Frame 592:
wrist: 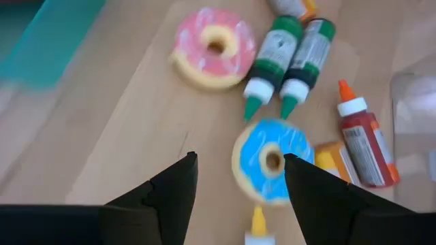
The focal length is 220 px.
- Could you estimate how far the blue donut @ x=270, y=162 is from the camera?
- 20.4 centimetres.
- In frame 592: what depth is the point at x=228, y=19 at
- 22.6 centimetres.
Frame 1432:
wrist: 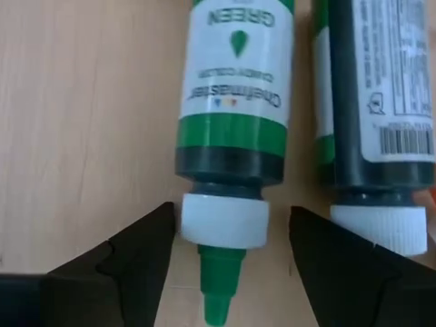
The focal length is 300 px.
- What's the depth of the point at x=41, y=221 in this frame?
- 9.8 centimetres.
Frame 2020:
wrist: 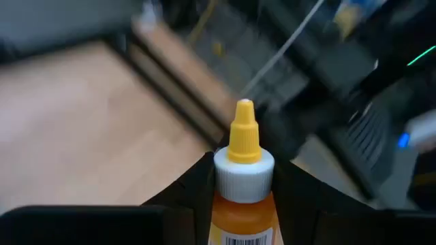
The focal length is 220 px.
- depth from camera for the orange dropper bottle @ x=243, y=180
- 8.7 centimetres.
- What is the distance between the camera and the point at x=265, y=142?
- 36.1 centimetres.
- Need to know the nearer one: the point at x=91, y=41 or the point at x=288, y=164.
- The point at x=288, y=164.
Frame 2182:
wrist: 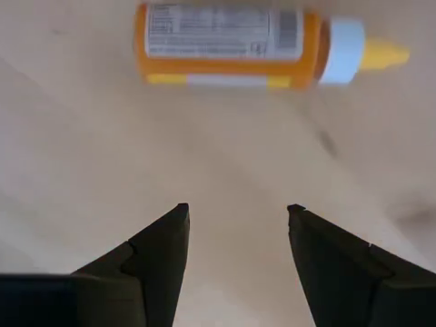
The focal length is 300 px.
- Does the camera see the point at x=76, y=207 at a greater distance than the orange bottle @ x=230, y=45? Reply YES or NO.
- YES.
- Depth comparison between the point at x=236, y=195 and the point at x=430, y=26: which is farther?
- The point at x=236, y=195.
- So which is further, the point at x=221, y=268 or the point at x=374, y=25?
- The point at x=221, y=268.
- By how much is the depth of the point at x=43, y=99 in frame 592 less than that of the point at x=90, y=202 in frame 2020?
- 8.7 centimetres.
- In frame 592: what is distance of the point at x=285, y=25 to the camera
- 23.3 centimetres.
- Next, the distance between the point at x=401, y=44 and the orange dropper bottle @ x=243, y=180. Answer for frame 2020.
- 36.1 centimetres.
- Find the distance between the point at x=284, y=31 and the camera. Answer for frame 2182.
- 11.9 centimetres.
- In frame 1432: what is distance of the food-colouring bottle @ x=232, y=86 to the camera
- 8.2 centimetres.
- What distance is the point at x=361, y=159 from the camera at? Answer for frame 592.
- 23.5 centimetres.
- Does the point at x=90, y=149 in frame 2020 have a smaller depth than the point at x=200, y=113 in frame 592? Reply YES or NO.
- NO.
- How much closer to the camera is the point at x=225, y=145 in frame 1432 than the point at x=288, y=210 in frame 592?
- 15.1 centimetres.
